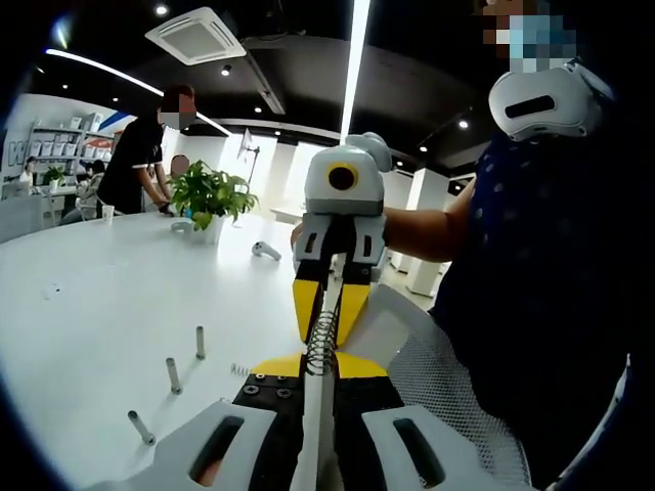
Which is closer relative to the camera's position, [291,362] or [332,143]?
[291,362]

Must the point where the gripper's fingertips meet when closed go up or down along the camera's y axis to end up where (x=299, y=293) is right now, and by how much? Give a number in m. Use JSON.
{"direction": "up", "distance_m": 0.030}

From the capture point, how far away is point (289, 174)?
5029 millimetres

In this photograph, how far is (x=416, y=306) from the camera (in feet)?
0.948

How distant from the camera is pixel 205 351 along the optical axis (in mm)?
289

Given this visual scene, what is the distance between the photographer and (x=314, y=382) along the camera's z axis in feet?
0.985

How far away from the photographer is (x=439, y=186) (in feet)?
13.313

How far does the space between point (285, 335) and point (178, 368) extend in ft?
0.729

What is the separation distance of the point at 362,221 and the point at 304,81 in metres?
3.940

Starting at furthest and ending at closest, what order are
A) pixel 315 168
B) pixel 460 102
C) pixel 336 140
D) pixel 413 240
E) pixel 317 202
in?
pixel 336 140
pixel 460 102
pixel 413 240
pixel 317 202
pixel 315 168

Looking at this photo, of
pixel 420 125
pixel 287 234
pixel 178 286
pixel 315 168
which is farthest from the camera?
pixel 420 125

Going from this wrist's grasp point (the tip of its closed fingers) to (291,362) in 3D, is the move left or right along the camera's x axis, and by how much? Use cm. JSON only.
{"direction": "left", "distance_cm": 1.9}

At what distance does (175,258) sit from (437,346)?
724 mm

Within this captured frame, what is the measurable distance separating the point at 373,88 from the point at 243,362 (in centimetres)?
359.4

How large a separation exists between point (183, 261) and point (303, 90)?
395.5 cm

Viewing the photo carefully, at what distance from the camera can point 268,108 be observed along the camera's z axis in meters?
3.991

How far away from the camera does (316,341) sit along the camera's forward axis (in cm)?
13.5

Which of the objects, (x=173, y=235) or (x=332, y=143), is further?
(x=332, y=143)

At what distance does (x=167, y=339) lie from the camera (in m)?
0.274

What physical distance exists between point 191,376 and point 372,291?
0.332 meters

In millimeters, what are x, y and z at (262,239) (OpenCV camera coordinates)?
(-336, -80, 1168)

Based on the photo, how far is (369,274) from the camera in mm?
167

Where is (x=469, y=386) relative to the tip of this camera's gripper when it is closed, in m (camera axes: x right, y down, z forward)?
(0.129, 0.062, 0.021)

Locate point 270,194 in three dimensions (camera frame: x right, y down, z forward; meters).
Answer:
(-1.263, -1.433, 4.981)

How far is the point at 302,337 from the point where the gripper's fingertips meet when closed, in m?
0.031

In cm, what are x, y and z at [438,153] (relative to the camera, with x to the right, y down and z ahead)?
(230.3, -200.6, 355.0)
